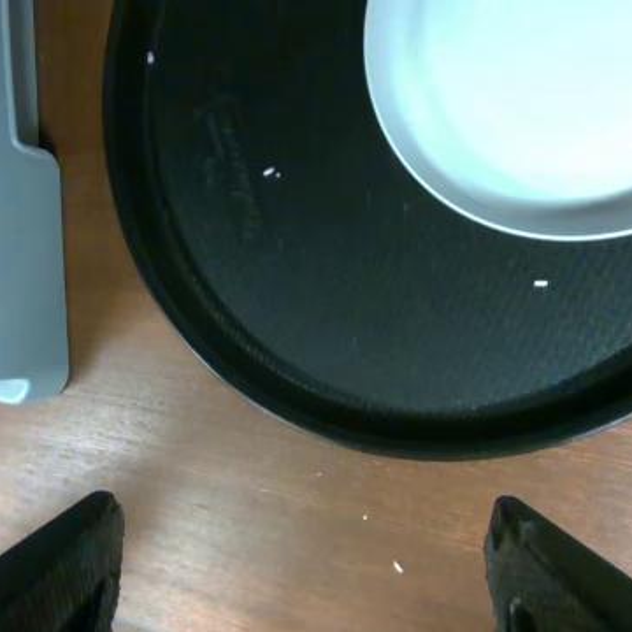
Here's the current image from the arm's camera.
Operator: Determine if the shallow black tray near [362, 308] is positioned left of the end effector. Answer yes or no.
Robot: No
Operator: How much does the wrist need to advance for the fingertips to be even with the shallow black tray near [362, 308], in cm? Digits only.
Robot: 20.5
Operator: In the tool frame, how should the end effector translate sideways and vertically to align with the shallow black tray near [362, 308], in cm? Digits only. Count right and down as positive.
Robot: 3.1, 5.1
